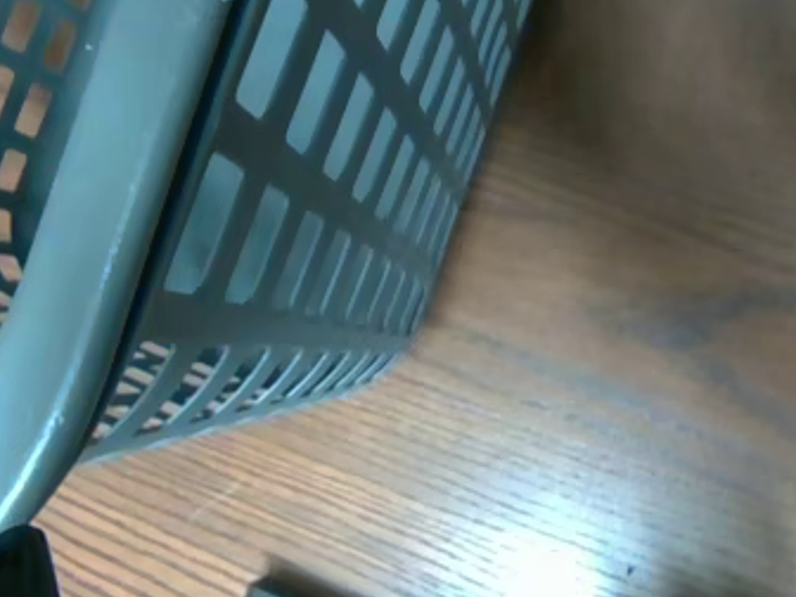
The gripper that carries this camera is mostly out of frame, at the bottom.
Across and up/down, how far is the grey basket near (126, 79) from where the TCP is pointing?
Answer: 1.6 inches to the left and 2.1 inches up, roughly.
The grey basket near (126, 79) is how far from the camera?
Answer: The depth is 4.1 inches.
